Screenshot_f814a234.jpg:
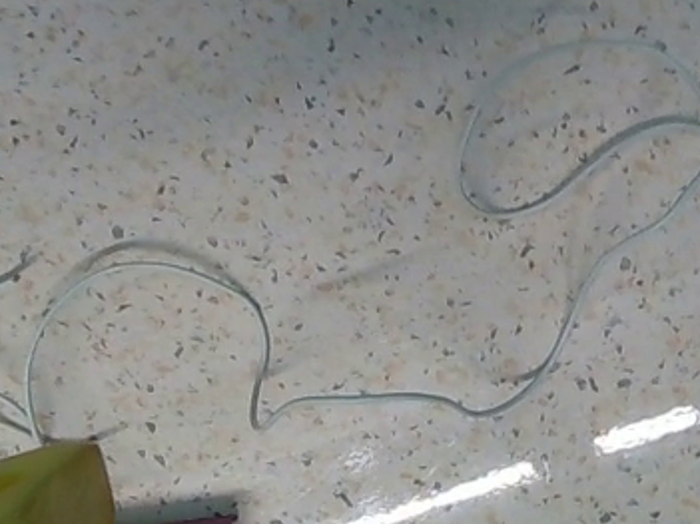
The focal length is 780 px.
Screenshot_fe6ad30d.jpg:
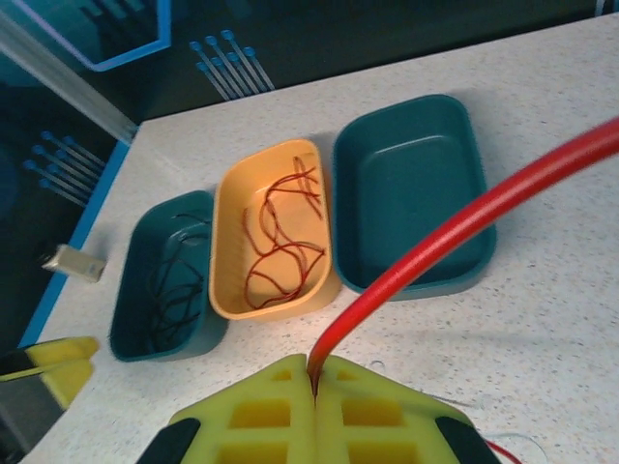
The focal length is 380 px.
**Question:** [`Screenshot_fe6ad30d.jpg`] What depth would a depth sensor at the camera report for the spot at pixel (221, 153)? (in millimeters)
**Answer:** around 696 mm

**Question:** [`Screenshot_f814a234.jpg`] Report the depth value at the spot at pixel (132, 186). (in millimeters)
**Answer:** around 227 mm

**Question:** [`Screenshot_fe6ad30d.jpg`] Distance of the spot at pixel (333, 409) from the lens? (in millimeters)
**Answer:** around 66 mm

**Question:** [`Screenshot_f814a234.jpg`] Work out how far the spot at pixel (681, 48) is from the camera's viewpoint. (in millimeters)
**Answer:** around 201 mm

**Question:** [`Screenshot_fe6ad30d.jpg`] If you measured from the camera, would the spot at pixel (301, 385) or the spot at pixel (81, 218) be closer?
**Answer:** the spot at pixel (301, 385)

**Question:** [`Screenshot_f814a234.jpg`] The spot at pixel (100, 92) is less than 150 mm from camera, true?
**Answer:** no

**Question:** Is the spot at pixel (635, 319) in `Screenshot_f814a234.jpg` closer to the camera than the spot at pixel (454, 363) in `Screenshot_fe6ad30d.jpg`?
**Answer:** yes

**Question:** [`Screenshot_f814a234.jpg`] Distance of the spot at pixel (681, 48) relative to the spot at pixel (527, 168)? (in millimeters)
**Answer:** around 53 mm

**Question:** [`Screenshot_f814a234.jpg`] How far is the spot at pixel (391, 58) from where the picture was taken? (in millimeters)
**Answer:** around 212 mm

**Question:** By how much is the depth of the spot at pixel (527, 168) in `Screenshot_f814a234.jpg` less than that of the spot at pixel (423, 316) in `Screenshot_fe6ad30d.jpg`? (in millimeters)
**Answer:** 194 mm

